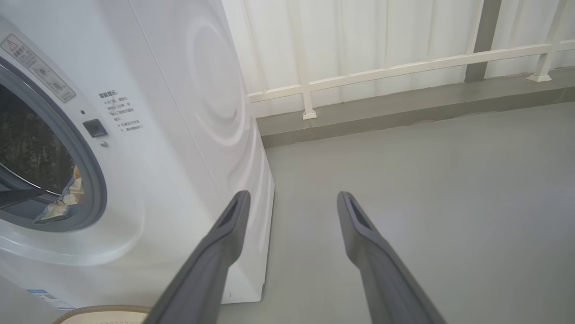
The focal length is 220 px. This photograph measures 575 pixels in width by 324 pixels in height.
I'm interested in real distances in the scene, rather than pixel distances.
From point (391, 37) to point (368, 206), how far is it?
861 mm

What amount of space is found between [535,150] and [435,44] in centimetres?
65.3

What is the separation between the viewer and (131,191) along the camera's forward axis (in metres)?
0.332

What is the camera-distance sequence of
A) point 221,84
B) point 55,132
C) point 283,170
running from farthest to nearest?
point 283,170, point 221,84, point 55,132

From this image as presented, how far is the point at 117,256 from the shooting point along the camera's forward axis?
40.2 centimetres

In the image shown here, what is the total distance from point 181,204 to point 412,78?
133.8 centimetres

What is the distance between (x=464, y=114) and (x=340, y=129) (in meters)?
0.574

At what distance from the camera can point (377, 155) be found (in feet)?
3.010

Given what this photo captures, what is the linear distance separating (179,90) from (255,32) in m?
0.935

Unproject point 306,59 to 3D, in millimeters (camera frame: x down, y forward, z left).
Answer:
(-600, 1104, -91)

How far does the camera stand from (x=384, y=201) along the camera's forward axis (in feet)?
2.298

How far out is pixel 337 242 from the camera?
0.608 m

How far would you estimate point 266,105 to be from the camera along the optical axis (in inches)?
50.65

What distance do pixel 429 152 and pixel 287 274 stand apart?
717 mm

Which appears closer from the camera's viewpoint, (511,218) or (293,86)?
(511,218)

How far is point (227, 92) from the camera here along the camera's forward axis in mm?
491

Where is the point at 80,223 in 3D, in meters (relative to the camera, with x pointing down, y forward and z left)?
(0.080, 0.377, 0.369)

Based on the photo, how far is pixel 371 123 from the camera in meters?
1.068

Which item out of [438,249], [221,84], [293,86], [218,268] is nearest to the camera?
[218,268]

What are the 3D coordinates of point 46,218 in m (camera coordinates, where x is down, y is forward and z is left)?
(0.073, 0.380, 0.440)

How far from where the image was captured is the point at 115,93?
0.754 ft

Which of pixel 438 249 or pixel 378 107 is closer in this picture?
pixel 438 249

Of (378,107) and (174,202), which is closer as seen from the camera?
(174,202)
